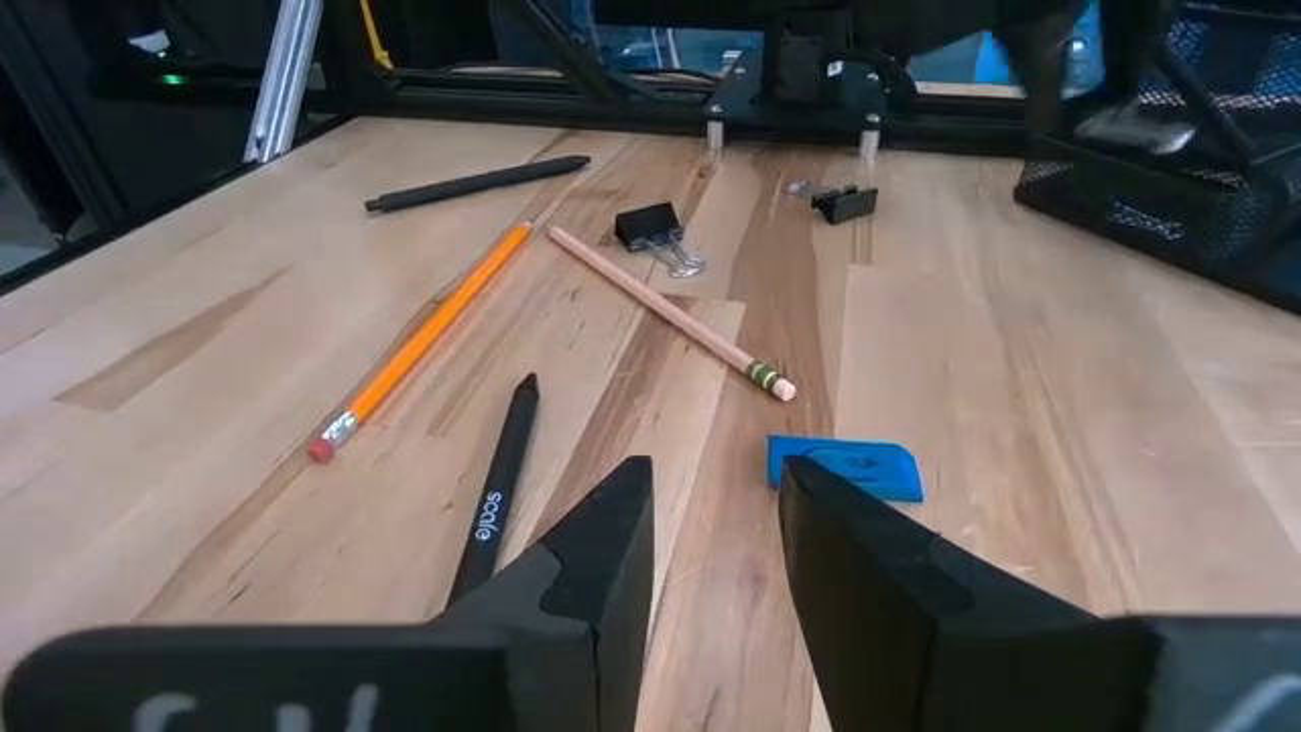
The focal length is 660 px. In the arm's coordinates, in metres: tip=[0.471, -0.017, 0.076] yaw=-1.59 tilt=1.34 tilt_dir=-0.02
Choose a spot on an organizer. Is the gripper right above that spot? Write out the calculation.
Organizer: pixel (1159, 194)
Where the gripper would land: (714, 731)
Offset right in the picture ≈ 0.238 m
Offset up in the picture ≈ 0.242 m
Picture right, in the arm's axes = (cos(yaw), sin(yaw)) = (cos(-1.59), sin(-1.59)) = (-0.019, -1.000)
Picture up, in the arm's axes = (-sin(yaw), cos(yaw)) = (1.000, -0.019)
Move = offset right × picture right + offset up × picture up = 0.238 × (-0.019, -1.000) + 0.242 × (1.000, -0.019) = (0.237, -0.243) m
Goal = tip + move = (0.471, -0.017) + (0.237, -0.243) = (0.708, -0.260) m
Distance to move = √(0.237² + (-0.243)²) = 0.339 m
Lined up (within 0.02 m)? 0.339 ≥ 0.02, so no
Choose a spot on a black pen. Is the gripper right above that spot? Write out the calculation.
Black pen: pixel (499, 499)
Where the gripper would land: (714, 731)
Offset right in the picture ≈ -0.062 m
Offset up in the picture ≈ 0.067 m
Picture right, in the arm's axes = (cos(yaw), sin(yaw)) = (cos(-1.59), sin(-1.59)) = (-0.019, -1.000)
Picture up, in the arm's axes = (-sin(yaw), cos(yaw)) = (1.000, -0.019)
Move = offset right × picture right + offset up × picture up = -0.062 × (-0.019, -1.000) + 0.067 × (1.000, -0.019) = (0.068, 0.061) m
Goal = tip + move = (0.471, -0.017) + (0.068, 0.061) = (0.539, 0.044) m
Distance to move = √(0.068² + 0.061²) = 0.091 m
Lined up (within 0.02 m)? 0.091 ≥ 0.02, so no
